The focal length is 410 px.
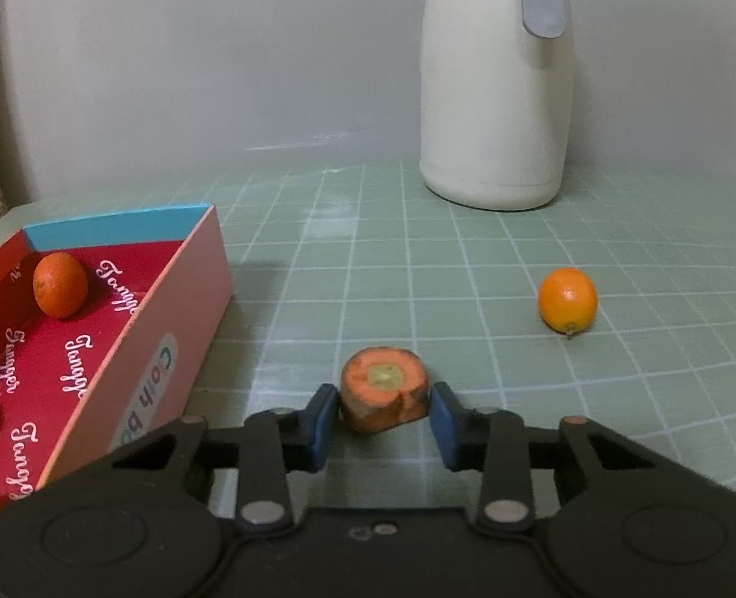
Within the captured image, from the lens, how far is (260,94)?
0.410 meters

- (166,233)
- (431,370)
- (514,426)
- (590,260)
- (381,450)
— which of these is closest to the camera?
(514,426)

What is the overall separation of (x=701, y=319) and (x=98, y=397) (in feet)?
0.999

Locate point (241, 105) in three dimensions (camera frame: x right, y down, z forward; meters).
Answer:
(-0.145, -0.217, 0.418)

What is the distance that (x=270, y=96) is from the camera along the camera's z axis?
41.1 centimetres

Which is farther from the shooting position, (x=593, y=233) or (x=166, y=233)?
(x=593, y=233)

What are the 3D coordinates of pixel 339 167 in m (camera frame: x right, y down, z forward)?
(-0.031, -0.140, 0.425)

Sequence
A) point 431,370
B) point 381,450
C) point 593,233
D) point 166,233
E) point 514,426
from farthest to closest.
point 593,233 → point 166,233 → point 431,370 → point 381,450 → point 514,426

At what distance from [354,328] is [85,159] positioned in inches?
19.89

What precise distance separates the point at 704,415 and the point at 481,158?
0.234 metres

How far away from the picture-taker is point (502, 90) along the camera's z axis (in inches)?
10.10

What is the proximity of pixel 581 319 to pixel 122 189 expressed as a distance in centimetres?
51.5

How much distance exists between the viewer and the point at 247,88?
0.406 metres

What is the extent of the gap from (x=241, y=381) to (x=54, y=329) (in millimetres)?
151

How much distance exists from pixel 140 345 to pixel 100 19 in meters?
0.493

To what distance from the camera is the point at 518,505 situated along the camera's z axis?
0.198 ft

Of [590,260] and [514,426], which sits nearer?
[514,426]

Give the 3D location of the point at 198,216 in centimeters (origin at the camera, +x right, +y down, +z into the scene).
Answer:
(-9.2, -4.4, 20.8)

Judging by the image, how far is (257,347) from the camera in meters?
0.205

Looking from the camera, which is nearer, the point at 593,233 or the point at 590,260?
the point at 590,260

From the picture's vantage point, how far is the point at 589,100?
38.2cm

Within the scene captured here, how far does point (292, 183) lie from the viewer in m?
0.390

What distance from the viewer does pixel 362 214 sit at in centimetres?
32.3
